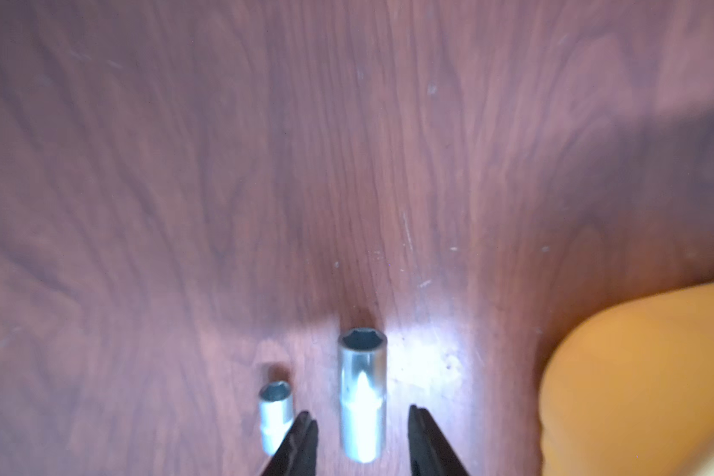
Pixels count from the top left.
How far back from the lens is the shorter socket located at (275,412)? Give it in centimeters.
11.8 cm
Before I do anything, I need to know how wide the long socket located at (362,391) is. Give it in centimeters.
1.9 cm
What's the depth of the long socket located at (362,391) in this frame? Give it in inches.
4.4 in
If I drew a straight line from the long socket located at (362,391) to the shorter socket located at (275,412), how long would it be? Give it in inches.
1.5 in
